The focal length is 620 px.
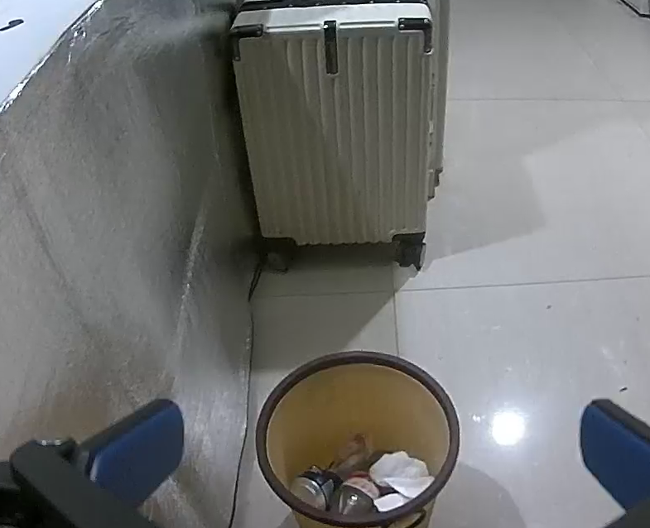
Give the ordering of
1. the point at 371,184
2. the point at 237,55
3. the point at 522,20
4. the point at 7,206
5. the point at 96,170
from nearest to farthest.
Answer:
1. the point at 7,206
2. the point at 96,170
3. the point at 237,55
4. the point at 371,184
5. the point at 522,20

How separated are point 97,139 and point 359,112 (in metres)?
0.63

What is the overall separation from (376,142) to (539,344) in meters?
0.49

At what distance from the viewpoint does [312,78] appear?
1.02 metres

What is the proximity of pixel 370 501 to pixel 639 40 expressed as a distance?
2170 mm

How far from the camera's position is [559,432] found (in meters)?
0.97

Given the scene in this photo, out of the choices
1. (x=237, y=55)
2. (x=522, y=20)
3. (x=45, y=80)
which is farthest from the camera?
(x=522, y=20)

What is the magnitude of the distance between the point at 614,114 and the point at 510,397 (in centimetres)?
111.6

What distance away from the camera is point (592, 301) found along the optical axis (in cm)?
117.6

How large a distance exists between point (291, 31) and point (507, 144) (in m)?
0.85

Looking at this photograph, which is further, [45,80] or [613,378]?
[613,378]

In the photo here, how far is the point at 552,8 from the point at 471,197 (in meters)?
1.48

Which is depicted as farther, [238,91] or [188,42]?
[238,91]

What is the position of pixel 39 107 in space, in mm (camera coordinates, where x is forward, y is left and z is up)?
(414, 214, 114)

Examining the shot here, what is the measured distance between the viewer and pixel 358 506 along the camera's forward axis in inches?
30.94

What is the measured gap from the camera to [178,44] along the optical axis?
2.466 feet

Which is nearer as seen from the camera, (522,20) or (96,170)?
(96,170)

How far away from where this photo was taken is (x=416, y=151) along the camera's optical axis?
1.12 meters

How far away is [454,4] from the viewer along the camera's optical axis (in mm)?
2470

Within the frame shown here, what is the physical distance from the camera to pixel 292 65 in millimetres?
1008

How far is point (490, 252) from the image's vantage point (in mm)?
1308

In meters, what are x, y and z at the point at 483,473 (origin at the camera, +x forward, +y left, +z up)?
(0.937, -0.251, -0.342)

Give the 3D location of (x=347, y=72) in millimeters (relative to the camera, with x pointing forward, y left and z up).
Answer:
(1011, -34, 324)
